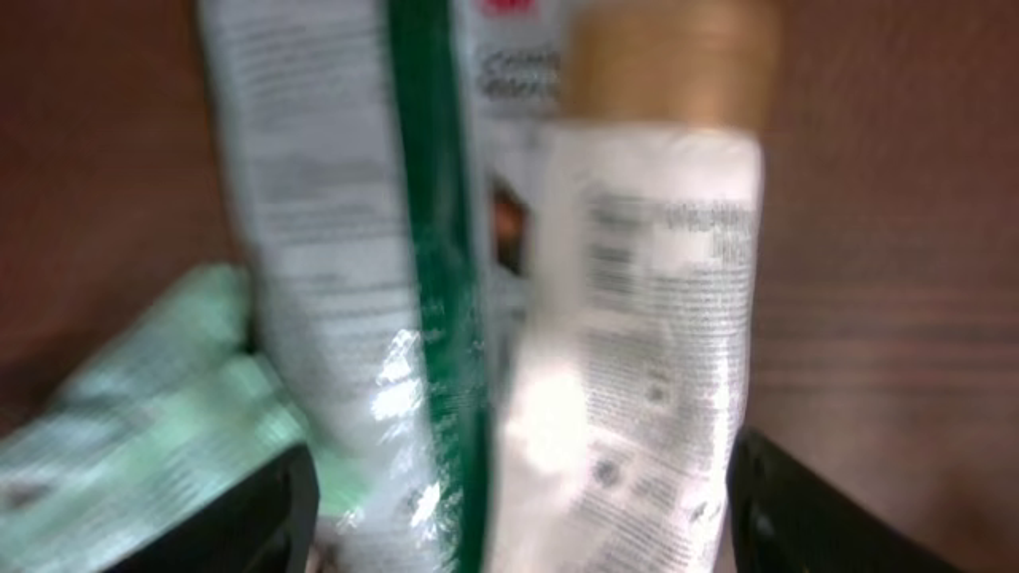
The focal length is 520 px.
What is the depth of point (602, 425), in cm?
15.2
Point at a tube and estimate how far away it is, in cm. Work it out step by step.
Location: (621, 416)
Opposite edges: (532, 277), (750, 297)
Size in pixels = sqrt((750 - 532)^2 + (297 - 277)^2) = 219 px
Actual size: about 6.1 cm
Depth = focal length * actual size / size in pixels = 520 * 6.1 / 219 = 14.5 cm
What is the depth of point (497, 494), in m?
0.163
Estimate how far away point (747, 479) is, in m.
0.080
